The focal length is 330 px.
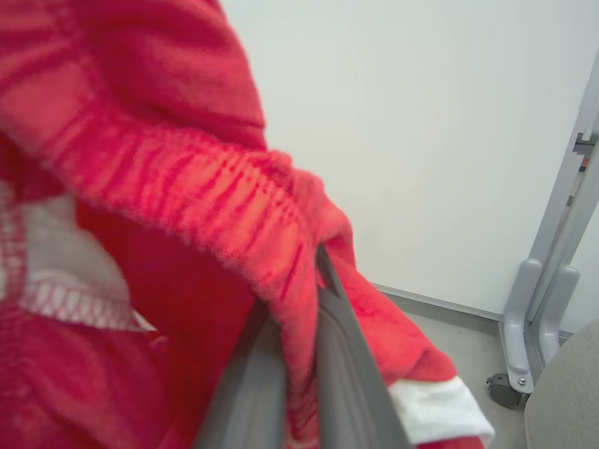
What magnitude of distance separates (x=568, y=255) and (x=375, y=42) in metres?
0.569

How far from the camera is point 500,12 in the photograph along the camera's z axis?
0.548m

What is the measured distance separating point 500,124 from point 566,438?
50.3 centimetres

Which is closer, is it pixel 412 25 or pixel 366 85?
pixel 412 25

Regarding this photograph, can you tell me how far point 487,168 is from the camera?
2.133 ft

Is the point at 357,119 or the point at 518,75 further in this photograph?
the point at 357,119

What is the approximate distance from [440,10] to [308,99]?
0.298 m

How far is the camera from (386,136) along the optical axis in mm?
700

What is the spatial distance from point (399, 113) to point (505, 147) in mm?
208

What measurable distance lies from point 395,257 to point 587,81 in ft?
1.591

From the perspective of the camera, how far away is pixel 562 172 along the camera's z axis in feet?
1.986

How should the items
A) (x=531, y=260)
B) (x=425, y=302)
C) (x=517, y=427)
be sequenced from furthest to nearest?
(x=425, y=302) → (x=531, y=260) → (x=517, y=427)

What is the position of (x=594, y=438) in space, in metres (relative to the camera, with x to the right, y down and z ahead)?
(0.297, 0.216, 0.323)

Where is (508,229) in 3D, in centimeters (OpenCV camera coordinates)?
(43.0, 1.0, 67.8)

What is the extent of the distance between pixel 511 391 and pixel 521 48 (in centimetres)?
61.9

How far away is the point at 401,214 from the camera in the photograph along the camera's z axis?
753 mm

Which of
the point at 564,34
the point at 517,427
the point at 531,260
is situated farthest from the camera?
the point at 531,260

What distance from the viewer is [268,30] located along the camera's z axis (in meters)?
0.702

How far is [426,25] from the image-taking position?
1.953 feet

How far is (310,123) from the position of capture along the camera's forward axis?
0.751 metres

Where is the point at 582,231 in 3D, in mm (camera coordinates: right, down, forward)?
(541, 13, 625)

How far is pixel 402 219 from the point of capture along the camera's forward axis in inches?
29.84

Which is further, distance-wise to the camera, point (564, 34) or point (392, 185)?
point (392, 185)
